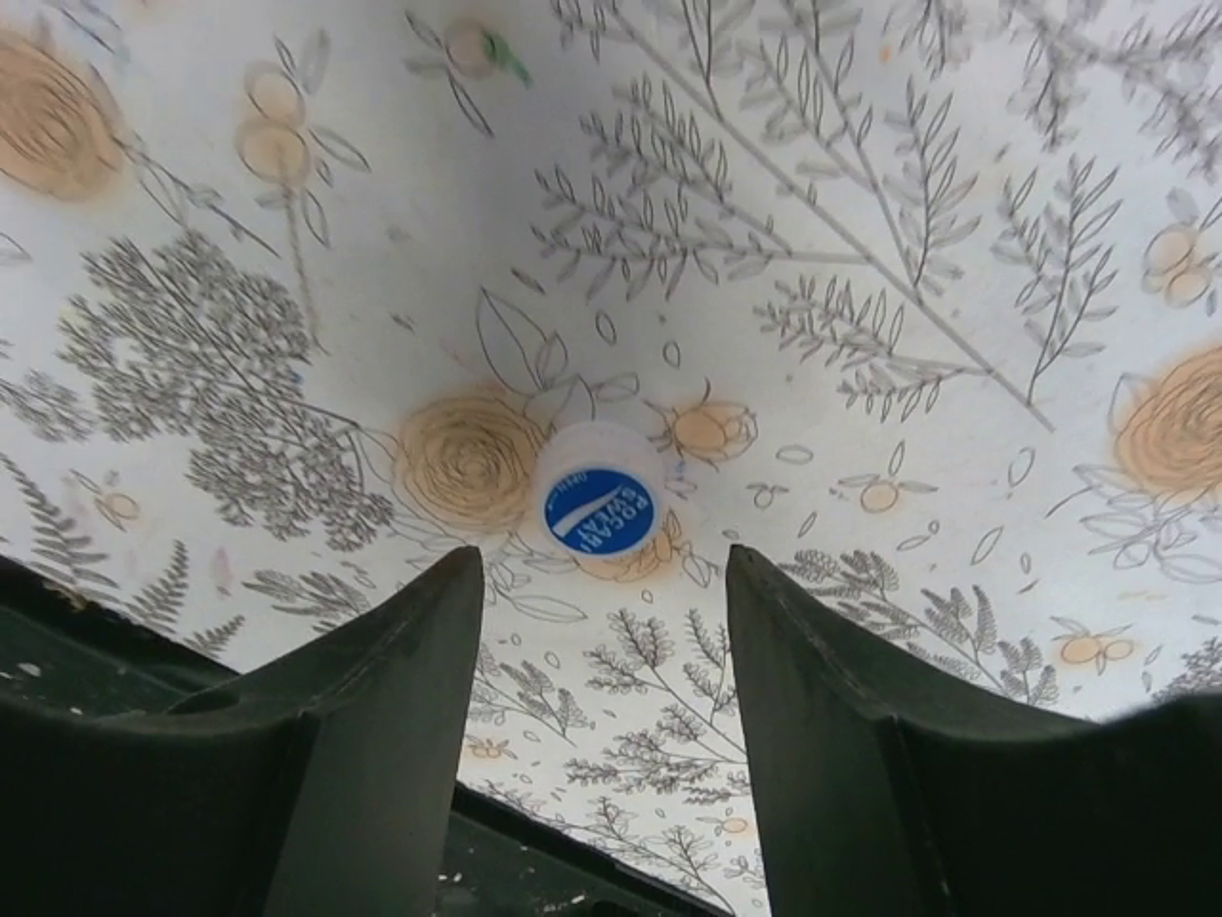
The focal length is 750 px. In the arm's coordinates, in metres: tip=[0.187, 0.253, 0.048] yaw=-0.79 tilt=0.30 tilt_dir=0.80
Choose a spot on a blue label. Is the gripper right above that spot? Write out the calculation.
Blue label: at (600, 511)
Spot straight below the gripper: (606, 504)
Gap right in the picture ≈ -0.001 m
Gap up in the picture ≈ -0.001 m
Picture right, in the arm's axes = (cos(yaw), sin(yaw)) = (cos(-0.79), sin(-0.79)) = (0.704, -0.710)
Picture up, in the arm's axes = (-sin(yaw), cos(yaw)) = (0.710, 0.704)
Move = gap right * picture right + gap up * picture up = -0.001 * (0.704, -0.710) + (-0.001) * (0.710, 0.704) = (-0.001, 0.000) m
New position = tip + move = (0.187, 0.253) + (-0.001, 0.000) = (0.186, 0.253) m
Length of the move = sqrt((-0.001)^2 + 0.000^2) = 0.001 m
Lined up (within 0.02 m)? 0.001 < 0.02, so yes
